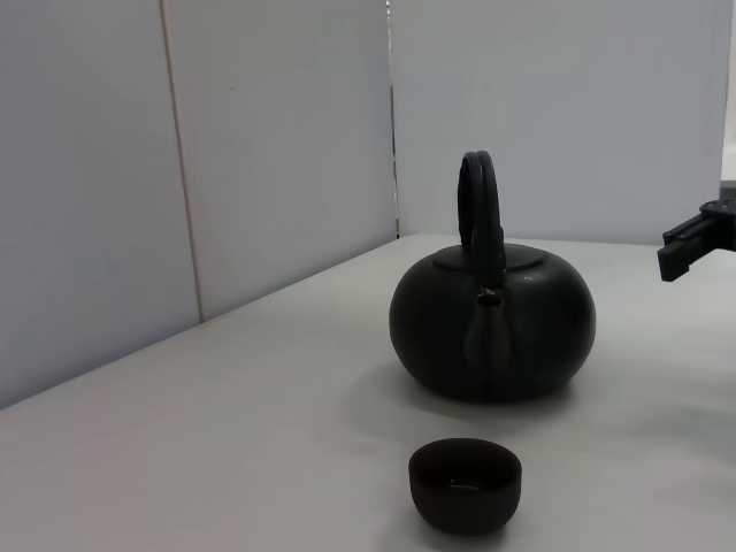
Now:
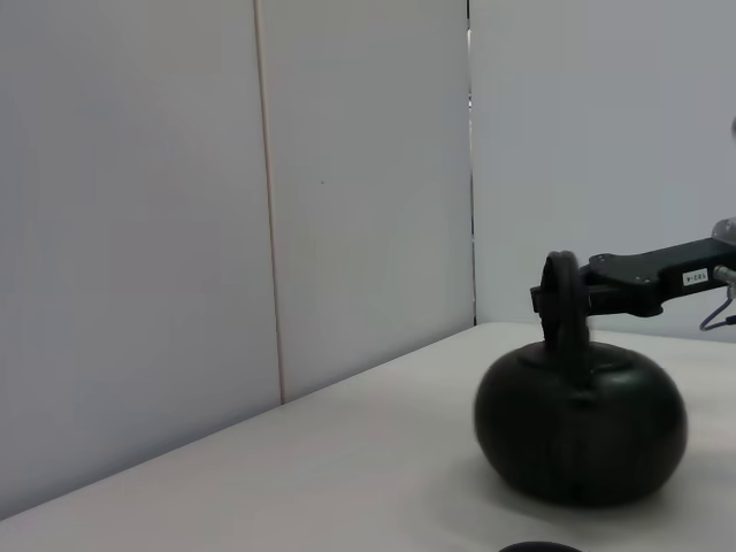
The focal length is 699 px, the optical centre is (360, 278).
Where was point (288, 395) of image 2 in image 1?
[207, 313]
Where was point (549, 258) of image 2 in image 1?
[465, 159]
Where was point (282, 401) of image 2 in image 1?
[200, 320]
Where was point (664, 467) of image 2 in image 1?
[572, 361]
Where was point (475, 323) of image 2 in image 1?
[398, 236]
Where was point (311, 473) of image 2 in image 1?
[228, 387]
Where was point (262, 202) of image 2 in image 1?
[165, 110]
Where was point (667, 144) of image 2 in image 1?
[584, 47]
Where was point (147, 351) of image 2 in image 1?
[46, 271]
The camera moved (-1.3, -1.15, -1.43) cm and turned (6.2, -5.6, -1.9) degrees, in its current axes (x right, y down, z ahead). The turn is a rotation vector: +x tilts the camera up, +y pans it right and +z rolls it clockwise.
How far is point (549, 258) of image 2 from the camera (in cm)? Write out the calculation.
In image 1: (465, 159)
Lens distortion: small
Without the rotation = (465, 159) rotated by (-6.2, 5.6, 1.9) degrees = (537, 239)
Shift in y = 239 - 258 = -19 px
Pixels from centre = 239 - 278 = -39 px
Depth = (focal length × move down - pixels from centre × move ahead) / shift = (699 × (-1.15) - (-39) × (-1.43)) / (-19) = (-803.85 - 55.77) / (-19) = -859.62 / (-19) = 45.2 cm
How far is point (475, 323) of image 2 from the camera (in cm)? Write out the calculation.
In image 1: (398, 236)
Lens distortion: small
Without the rotation = (398, 236) rotated by (-6.2, 5.6, 1.9) degrees = (467, 314)
Shift in y = 314 - 323 = -9 px, too small to triangulate
Depth ≈ 101.3 cm
